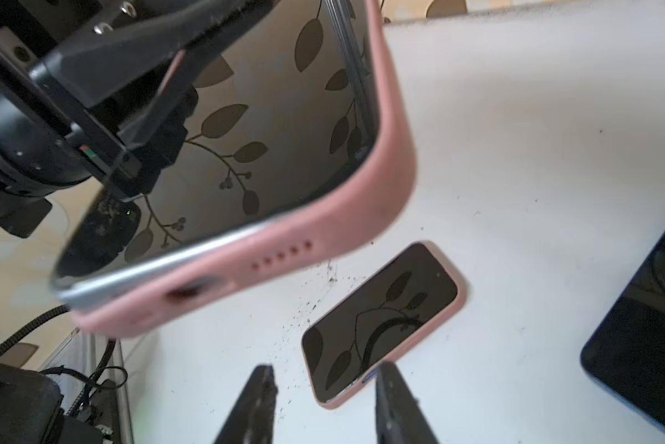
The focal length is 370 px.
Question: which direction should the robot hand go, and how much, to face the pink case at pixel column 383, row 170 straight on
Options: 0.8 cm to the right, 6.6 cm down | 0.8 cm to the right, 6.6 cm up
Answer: 0.8 cm to the right, 6.6 cm up

